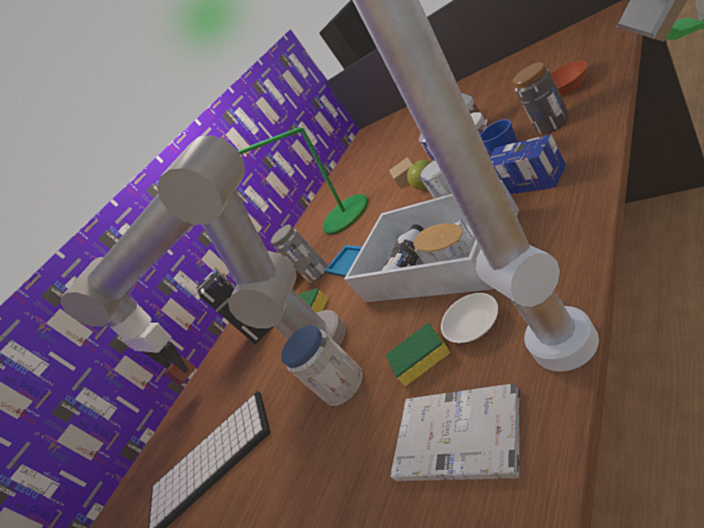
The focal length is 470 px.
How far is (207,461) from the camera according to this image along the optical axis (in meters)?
0.920

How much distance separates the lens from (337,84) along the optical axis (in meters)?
1.818

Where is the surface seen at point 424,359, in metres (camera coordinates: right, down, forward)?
(0.114, 0.151, 0.737)

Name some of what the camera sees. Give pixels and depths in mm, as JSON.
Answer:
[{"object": "box", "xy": [529, 165], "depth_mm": 863}, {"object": "jar", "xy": [322, 365], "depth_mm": 769}, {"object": "bowl", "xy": [568, 75], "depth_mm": 1117}]

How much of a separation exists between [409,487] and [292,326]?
0.391m

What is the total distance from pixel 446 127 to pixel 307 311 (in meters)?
0.565

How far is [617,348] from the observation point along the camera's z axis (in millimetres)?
1333

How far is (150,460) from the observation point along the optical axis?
1095 millimetres

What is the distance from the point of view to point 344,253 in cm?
121.7

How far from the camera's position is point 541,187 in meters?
0.887

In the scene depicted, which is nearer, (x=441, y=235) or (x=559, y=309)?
(x=559, y=309)

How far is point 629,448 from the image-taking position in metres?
1.134

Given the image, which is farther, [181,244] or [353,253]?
[181,244]

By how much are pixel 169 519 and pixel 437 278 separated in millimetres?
672

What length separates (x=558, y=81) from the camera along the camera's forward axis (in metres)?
1.129

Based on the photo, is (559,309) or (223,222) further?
(223,222)

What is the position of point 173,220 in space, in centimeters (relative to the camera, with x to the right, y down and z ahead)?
(-29.9, -7.3, 78.3)

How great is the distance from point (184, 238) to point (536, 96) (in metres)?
0.966
